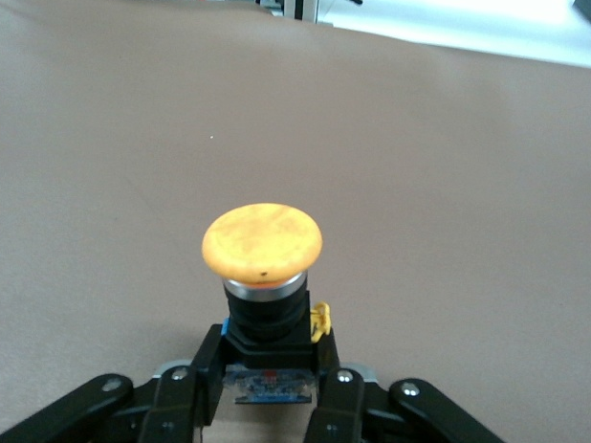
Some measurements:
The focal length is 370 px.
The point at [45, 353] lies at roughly 17.6 centimetres from the camera.
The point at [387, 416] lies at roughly 10.5 centimetres from the camera.
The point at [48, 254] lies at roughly 21.7 centimetres from the camera.
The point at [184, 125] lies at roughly 32.3 centimetres from the camera.
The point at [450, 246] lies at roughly 24.7 centimetres from the camera.
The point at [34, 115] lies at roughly 31.7 centimetres from the camera.
